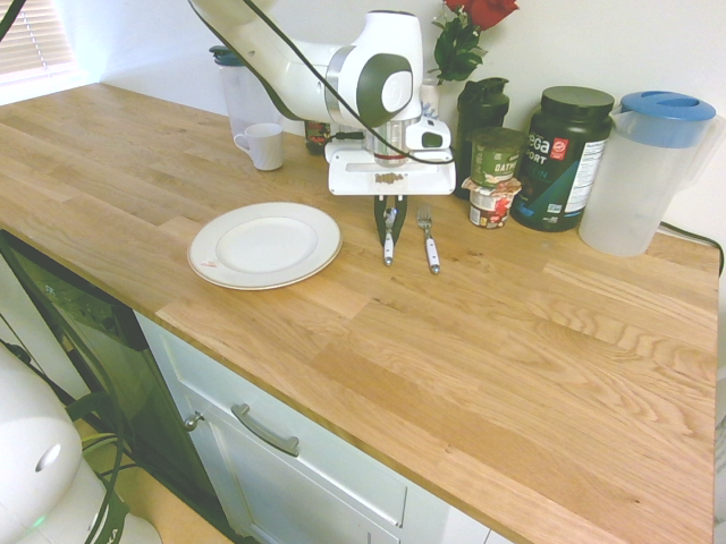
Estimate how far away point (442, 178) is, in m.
0.677
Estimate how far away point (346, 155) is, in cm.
67.0
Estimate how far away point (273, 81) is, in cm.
54.9
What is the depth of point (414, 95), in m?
0.606
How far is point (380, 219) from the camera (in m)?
0.734
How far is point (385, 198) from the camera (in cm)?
71.2
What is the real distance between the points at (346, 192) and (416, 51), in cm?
22.6
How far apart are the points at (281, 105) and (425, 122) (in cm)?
20.9
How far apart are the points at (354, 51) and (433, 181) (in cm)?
23.6
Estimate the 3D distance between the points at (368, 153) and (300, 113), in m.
0.127
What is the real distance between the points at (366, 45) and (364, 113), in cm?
7.7
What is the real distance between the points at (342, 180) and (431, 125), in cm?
15.7
